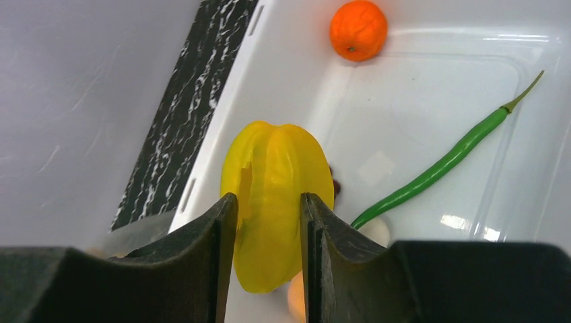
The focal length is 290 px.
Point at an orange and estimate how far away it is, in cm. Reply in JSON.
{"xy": [359, 25], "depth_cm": 34.8}
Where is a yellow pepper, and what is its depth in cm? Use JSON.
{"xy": [276, 166], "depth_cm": 13.7}
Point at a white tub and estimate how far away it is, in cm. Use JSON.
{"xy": [387, 109], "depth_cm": 36.7}
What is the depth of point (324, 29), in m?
0.384
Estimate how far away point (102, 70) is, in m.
0.584
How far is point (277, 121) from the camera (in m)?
0.371
